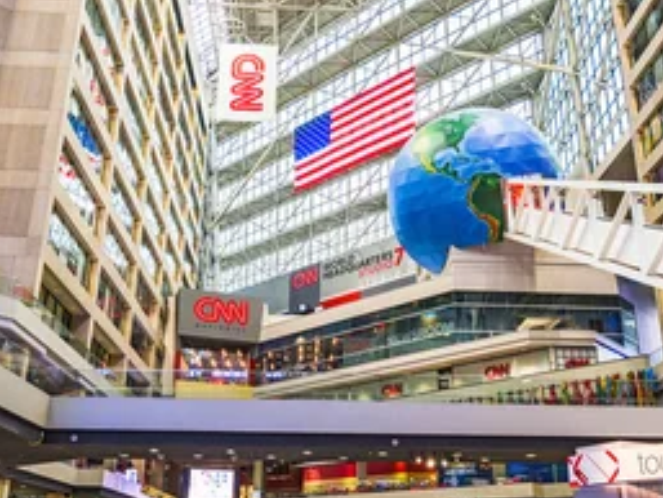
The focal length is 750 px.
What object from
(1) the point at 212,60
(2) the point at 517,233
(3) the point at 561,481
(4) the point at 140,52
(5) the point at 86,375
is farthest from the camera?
(1) the point at 212,60

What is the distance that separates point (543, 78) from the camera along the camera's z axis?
58.2 meters

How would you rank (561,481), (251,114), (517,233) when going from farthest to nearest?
(561,481) > (251,114) > (517,233)

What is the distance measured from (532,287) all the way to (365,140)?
16.5m

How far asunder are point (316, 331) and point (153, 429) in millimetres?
32592

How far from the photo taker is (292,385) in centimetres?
2502

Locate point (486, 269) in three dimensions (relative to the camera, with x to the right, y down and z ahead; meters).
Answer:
(8.92, 1.29, 43.34)

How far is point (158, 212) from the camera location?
48.0 metres

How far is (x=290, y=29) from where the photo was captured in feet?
208

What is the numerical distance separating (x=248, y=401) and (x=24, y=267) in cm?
1043

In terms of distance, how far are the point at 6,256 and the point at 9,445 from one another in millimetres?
7787

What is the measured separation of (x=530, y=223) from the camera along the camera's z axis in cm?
1720

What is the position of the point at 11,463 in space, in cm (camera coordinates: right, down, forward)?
(-1119, 753, 2588)

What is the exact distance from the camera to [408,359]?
45.1 metres

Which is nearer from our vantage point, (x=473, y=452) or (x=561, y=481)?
(x=473, y=452)

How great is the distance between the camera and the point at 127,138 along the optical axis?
3982 cm

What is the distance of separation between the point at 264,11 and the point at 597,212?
51870mm

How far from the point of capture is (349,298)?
174 feet

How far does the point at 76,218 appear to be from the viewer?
31110mm

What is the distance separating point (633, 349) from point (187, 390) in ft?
86.7

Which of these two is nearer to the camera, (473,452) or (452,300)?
(473,452)

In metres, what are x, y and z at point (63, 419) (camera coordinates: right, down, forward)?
(-7.59, 4.85, 21.00)

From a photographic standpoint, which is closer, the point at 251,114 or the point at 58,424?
the point at 58,424
